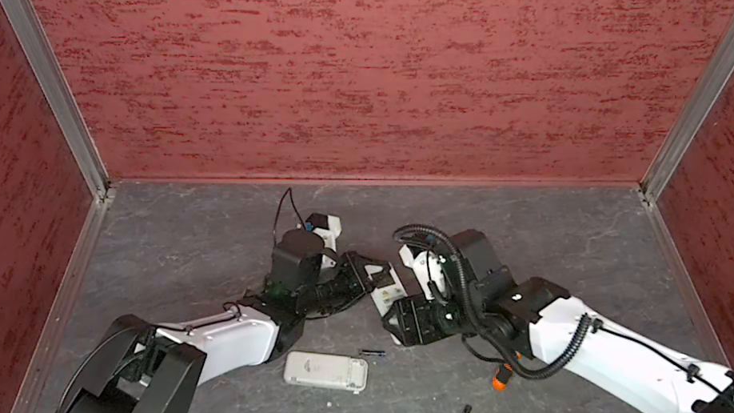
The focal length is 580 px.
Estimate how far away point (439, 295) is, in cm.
77.8
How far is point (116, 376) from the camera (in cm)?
55.0
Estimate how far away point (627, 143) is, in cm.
119.6
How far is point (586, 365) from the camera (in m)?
0.567
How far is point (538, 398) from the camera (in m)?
0.933
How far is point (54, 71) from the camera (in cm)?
104.9
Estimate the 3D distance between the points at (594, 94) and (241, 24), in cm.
67.0
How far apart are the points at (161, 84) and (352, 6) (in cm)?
39.2
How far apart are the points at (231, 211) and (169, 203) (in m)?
0.134
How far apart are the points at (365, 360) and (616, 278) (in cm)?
50.9
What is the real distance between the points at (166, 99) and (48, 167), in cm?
25.0
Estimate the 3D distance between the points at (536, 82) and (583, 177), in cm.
31.3
